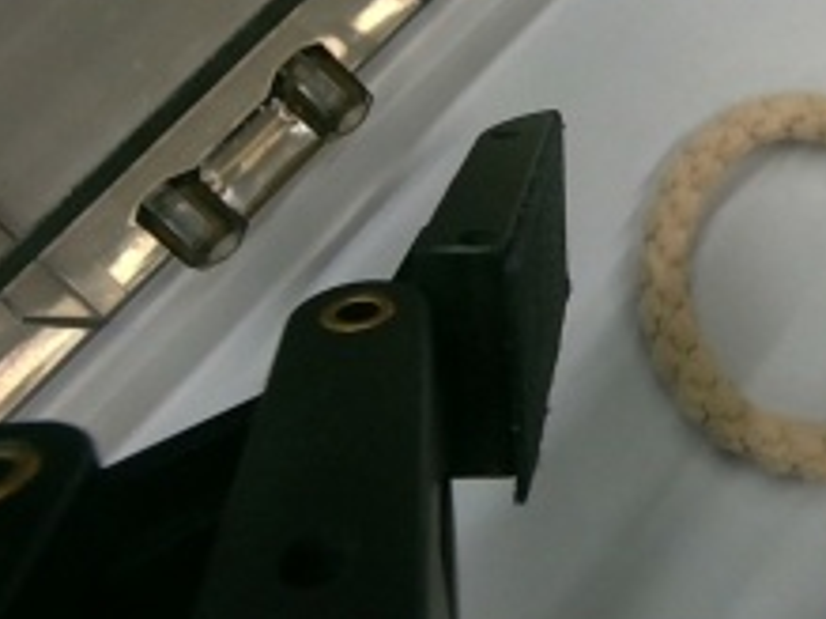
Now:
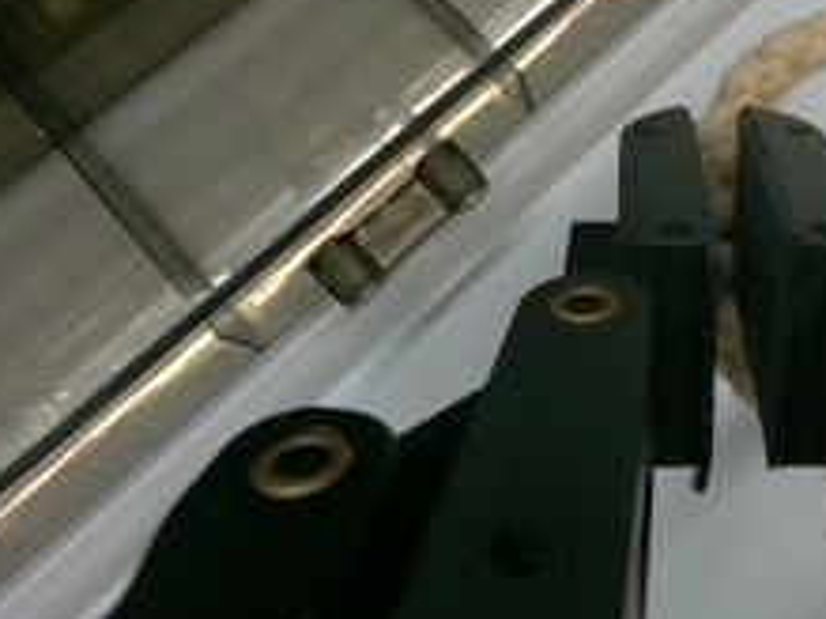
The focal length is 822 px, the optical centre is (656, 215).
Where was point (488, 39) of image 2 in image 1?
out of view
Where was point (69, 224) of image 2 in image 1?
out of view
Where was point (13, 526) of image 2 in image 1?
out of view
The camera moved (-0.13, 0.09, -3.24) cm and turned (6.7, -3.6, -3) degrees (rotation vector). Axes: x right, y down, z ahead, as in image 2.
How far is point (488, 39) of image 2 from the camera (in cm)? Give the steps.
Same point in image 1: out of view, so can't triangulate
Depth by eye ≈ 18.1 cm
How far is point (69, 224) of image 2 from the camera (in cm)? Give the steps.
Same point in image 1: out of view, so can't triangulate
Depth by eye ≈ 16.8 cm
